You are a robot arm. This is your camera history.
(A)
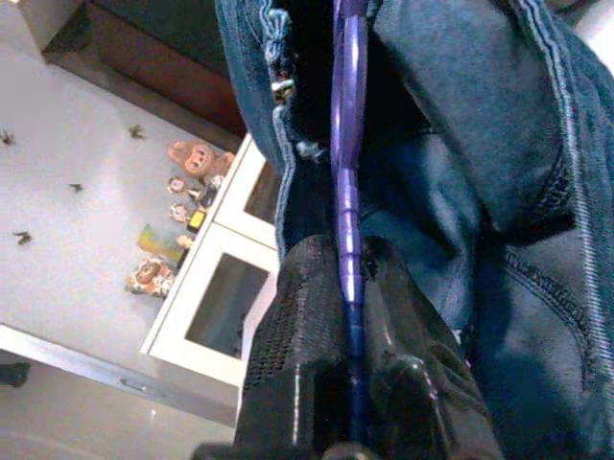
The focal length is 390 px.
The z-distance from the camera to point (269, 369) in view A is 6.0 centimeters.
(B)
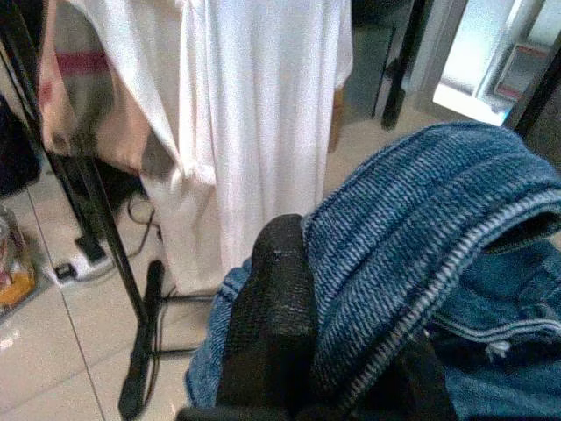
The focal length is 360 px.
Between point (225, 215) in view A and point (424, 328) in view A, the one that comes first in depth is point (424, 328) in view A.
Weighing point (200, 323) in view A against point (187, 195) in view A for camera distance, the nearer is point (200, 323) in view A.
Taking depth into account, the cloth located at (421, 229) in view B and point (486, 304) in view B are 8.0 centimeters apart.
